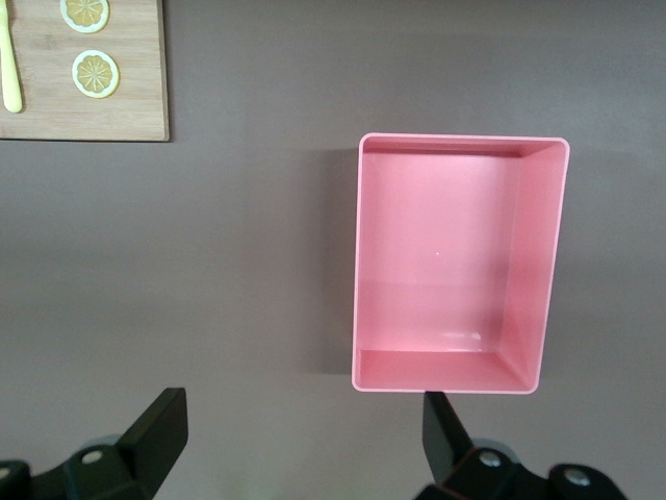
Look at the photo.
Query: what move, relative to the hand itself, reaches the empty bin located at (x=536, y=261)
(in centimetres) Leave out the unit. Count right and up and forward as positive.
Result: 27.1, 0.6, 35.0
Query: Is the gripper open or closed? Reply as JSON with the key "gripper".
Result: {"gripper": "open"}
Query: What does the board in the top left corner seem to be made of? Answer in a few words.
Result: Light-coloured wood
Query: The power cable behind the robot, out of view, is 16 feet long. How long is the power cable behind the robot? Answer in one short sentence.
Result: The power cable is 16 feet long.
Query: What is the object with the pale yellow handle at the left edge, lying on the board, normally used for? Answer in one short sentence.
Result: It looks like the handle of a kitchen utensil such as a knife, which is normally used for preparing food.
